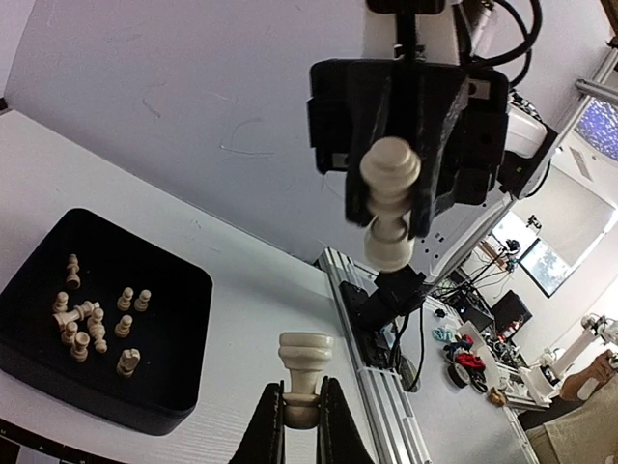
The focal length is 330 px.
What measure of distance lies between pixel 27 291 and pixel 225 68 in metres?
0.429

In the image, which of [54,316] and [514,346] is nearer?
[54,316]

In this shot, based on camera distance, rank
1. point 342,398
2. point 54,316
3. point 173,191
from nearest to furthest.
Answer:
point 342,398
point 54,316
point 173,191

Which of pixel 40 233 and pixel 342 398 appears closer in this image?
pixel 342 398

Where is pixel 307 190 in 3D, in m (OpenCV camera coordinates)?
(0.014, -0.067, 0.622)

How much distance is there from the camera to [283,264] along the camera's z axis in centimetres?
59.9

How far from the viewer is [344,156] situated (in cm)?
17.3

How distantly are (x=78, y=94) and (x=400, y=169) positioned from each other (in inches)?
23.42

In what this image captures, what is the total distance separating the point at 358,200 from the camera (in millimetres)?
92

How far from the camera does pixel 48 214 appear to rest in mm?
333

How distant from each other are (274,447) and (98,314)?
276 mm

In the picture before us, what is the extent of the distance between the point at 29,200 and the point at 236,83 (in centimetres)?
36.2

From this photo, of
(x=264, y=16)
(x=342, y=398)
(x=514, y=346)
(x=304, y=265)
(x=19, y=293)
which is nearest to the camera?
(x=342, y=398)

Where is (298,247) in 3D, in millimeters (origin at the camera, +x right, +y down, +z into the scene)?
(-3, 45, 683)

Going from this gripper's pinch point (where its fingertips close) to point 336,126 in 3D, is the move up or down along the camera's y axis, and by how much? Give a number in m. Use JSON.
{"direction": "up", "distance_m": 0.104}

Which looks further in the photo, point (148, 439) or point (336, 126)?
point (148, 439)

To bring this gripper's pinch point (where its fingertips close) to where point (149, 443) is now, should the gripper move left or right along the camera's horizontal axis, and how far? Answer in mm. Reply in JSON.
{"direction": "left", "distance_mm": 131}

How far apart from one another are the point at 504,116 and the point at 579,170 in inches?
197.46

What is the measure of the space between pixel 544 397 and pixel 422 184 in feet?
3.804

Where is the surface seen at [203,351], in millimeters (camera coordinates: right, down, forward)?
(-88, 113, 274)

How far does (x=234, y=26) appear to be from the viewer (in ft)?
1.477

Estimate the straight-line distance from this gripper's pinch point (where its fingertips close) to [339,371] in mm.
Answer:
403

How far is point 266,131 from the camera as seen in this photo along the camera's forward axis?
1.813 ft

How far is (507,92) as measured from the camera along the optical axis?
129 millimetres

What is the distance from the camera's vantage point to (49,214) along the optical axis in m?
0.334

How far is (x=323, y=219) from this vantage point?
66.2 cm

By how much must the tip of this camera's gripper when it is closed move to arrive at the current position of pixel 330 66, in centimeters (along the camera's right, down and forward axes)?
(1.5, -12.9, 5.2)
